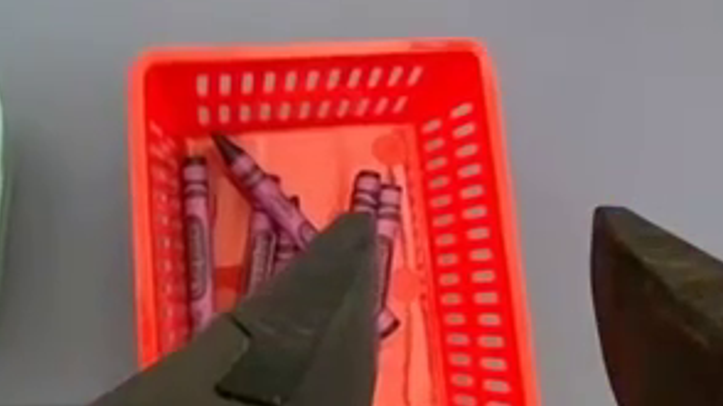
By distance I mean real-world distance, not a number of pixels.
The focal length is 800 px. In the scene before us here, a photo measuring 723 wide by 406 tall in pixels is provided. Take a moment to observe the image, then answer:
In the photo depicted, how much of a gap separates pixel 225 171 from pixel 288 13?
0.066m

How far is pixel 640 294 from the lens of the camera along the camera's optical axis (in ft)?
0.289

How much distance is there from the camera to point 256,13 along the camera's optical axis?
303mm

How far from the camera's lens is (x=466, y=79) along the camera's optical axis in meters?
0.263

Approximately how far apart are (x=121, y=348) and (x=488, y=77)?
0.500 feet

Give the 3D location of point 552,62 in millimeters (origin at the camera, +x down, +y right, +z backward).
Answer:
(-58, 79, -323)

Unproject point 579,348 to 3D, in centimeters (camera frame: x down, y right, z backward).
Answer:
(5.5, 8.4, -31.0)

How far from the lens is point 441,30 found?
12.43 inches

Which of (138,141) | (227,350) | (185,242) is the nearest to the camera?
(227,350)

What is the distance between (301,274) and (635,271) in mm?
37

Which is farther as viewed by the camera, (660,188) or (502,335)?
(660,188)

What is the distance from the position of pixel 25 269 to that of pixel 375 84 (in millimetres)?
132

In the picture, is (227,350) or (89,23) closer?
(227,350)

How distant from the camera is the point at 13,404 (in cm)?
27.2

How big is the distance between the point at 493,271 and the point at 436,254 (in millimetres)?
40

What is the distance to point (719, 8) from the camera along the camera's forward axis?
0.342 metres

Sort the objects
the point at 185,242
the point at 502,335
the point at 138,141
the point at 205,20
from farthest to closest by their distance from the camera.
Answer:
the point at 205,20 → the point at 185,242 → the point at 502,335 → the point at 138,141

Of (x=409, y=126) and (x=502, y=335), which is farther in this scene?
(x=409, y=126)

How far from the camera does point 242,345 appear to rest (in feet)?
0.229

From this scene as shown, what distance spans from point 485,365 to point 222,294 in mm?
93

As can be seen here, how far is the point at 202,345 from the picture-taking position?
2.75 inches

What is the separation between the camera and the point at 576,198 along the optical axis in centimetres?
31.8

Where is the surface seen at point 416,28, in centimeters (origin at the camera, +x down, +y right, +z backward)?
(-7.0, 2.2, -31.4)
